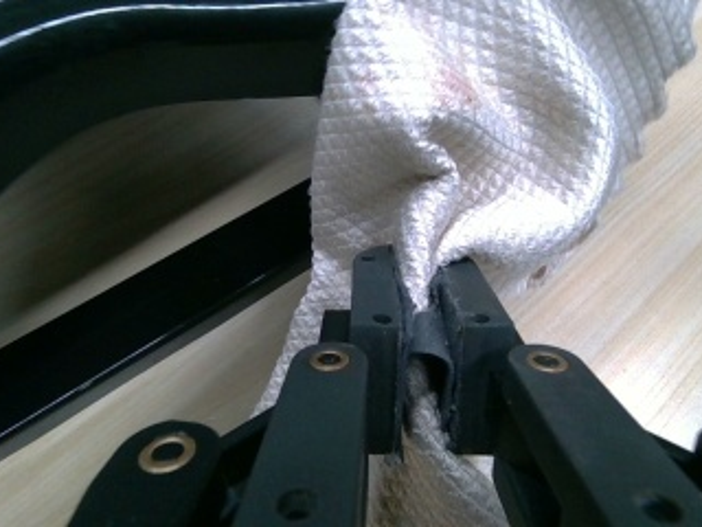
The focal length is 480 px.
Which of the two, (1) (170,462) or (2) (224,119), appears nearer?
(1) (170,462)

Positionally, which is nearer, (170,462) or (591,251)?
(170,462)

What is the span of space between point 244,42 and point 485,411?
87 mm

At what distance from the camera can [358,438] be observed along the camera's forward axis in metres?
0.056

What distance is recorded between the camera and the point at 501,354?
0.077 metres

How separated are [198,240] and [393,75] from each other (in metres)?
0.123

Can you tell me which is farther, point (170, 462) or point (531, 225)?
point (531, 225)

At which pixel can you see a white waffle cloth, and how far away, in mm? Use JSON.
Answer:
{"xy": [474, 141], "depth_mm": 91}

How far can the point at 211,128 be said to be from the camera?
0.215m

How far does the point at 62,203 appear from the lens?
0.194 metres

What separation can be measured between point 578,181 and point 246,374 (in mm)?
123

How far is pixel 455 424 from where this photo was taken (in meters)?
0.079

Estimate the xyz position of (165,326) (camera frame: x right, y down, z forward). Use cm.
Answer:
(-6.5, 2.2, 17.0)

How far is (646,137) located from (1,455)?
292 mm

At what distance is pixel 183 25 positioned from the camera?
0.304ft

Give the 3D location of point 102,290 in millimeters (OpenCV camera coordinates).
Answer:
(-92, 10, 179)

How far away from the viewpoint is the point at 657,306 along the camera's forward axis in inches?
7.33

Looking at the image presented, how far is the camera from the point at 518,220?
95 millimetres
